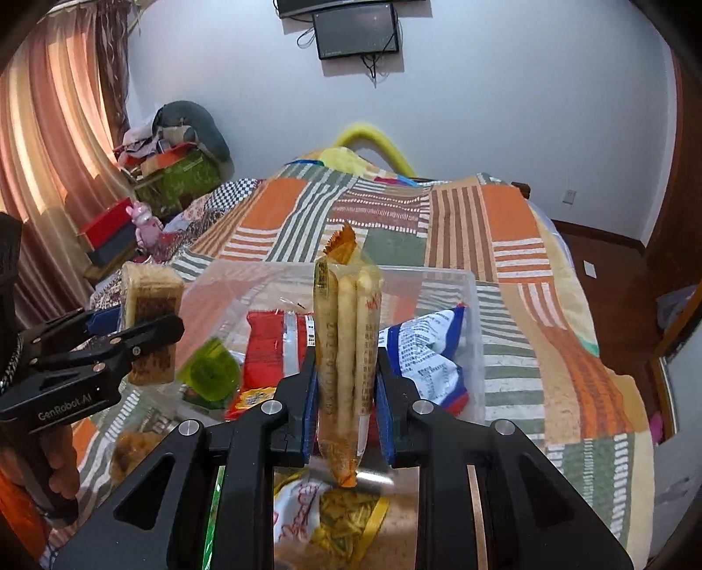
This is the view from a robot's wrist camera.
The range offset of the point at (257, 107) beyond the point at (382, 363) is 114.7 cm.
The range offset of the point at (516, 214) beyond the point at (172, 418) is 23.1 cm.
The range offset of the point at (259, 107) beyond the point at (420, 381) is 110.0 cm.
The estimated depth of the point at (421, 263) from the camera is 43.8 cm.
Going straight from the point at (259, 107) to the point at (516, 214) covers 147.0 cm.
